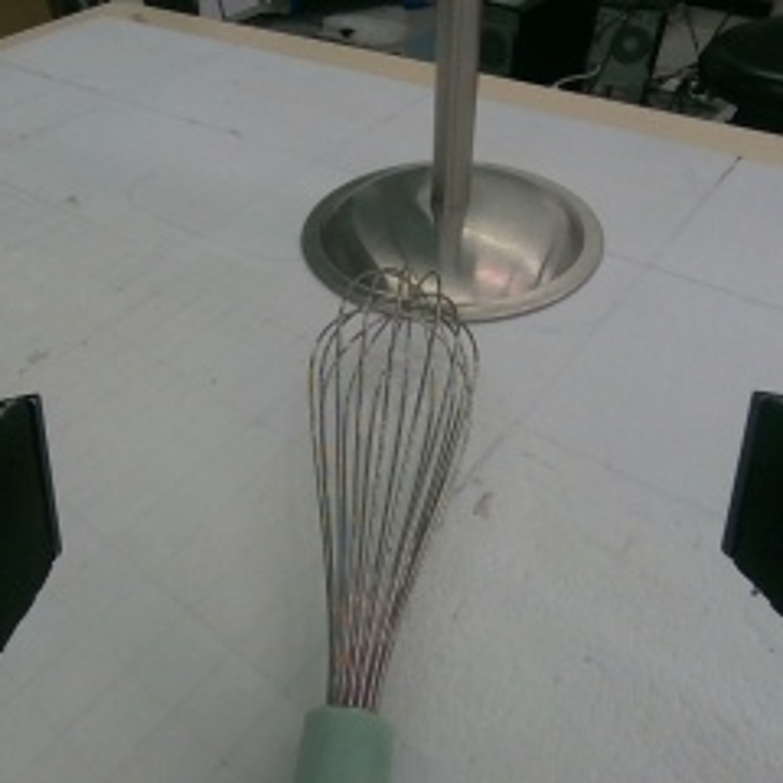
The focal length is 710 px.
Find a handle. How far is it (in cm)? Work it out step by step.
Position in the image: (350, 735)
Edges: (301, 743), (389, 743)
Apparent size = 389 - 301 = 88 px
Actual size ≈ 2.0 cm
Depth = focal length × actual size / apparent size = 710 × 2.0 / 88 = 16.1 cm
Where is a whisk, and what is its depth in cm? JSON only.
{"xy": [393, 367], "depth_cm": 29.0}
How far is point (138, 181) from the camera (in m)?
0.430
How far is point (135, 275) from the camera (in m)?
0.354
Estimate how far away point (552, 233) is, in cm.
34.7
